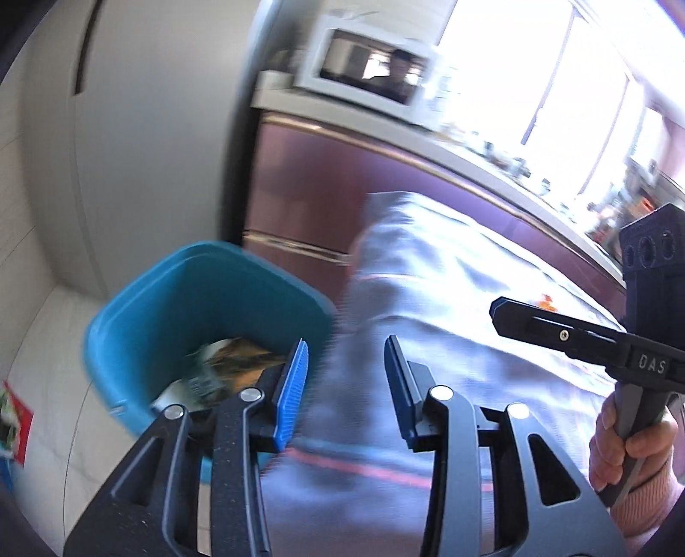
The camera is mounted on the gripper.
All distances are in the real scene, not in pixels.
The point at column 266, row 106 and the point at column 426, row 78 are 44.0 centimeters apart.
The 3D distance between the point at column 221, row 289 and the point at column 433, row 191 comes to 52.7 centimeters.
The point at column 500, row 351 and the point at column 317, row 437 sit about 16.1 centimeters from each other.
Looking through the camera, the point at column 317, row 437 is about 13.6 centimeters away.
